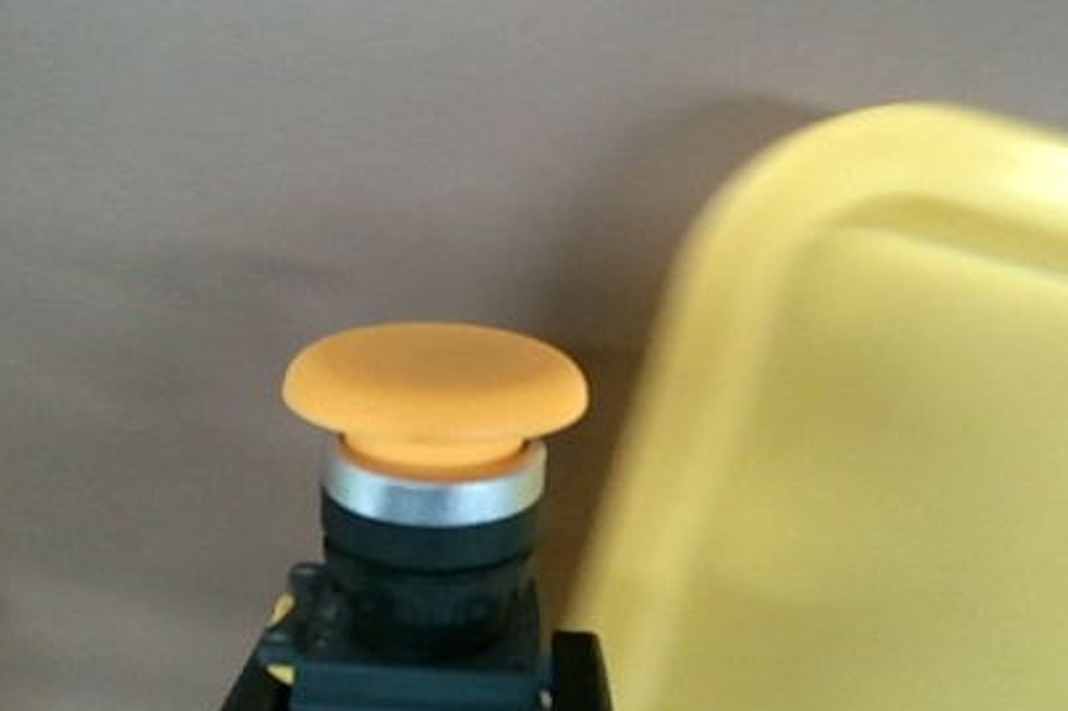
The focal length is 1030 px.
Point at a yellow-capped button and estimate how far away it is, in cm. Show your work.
Location: (429, 397)
Opposite edges: (286, 401), (585, 401)
Size in the image = 585 − 286 = 299 px
Real size ≈ 3.8 cm
Distance from the camera = focal length × real size / size in the image = 1030 × 3.8 / 299 = 13.1 cm
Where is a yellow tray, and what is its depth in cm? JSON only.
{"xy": [968, 535], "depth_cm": 21.0}
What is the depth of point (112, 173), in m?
0.20
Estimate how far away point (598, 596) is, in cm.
19.1
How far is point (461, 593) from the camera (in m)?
0.13
